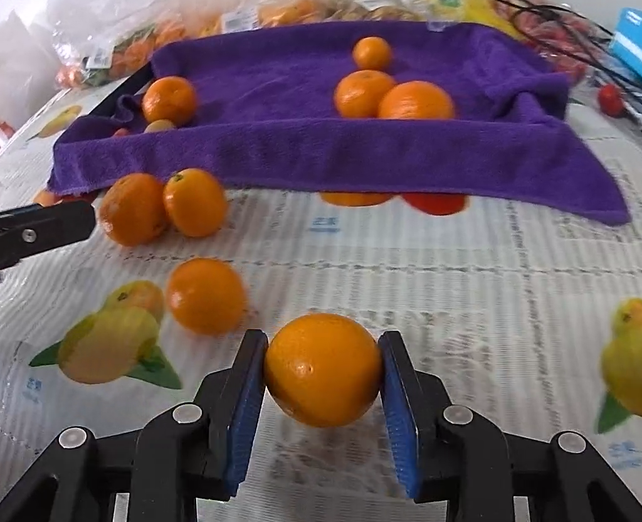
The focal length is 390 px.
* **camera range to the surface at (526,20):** 30 cm
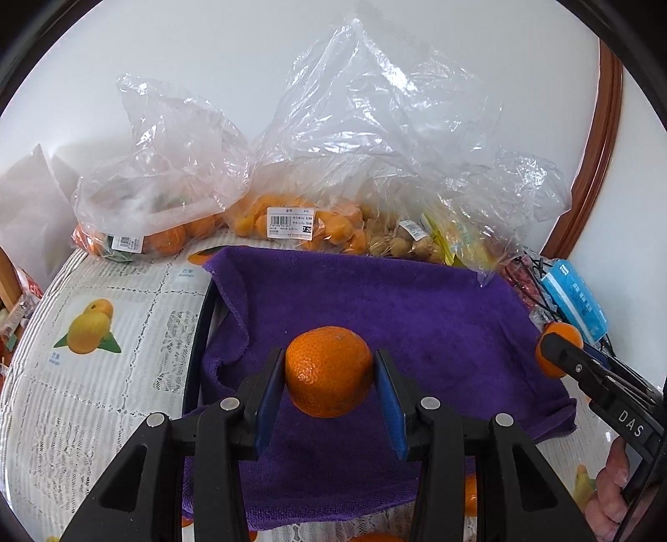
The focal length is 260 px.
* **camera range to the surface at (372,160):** 22 cm
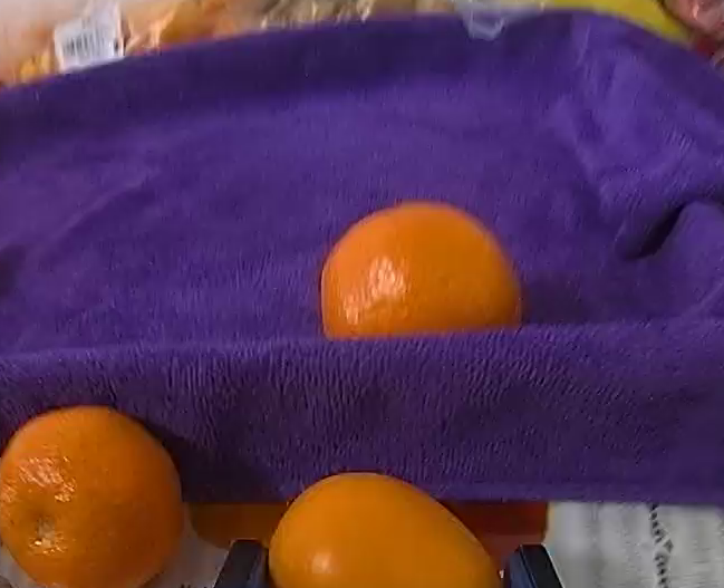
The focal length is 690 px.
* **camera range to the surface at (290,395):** 13 cm
